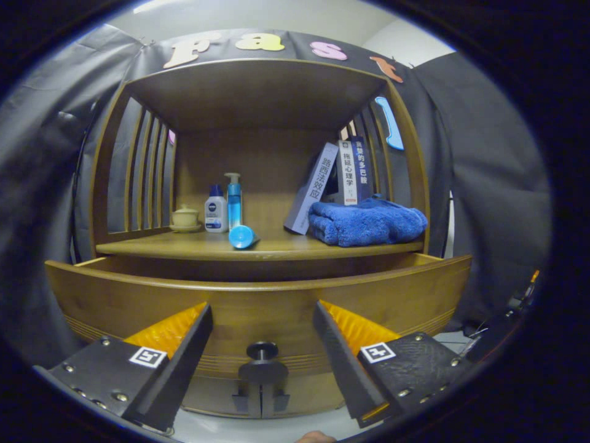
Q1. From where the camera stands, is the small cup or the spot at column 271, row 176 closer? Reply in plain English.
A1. Comparing the small cup with the spot at column 271, row 176, the nearer to the camera is the small cup.

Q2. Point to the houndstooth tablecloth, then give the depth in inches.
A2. This photo doesn't show any houndstooth tablecloth.

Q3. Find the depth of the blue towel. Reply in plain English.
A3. Measured from the camera, the blue towel is 10.4 inches away.

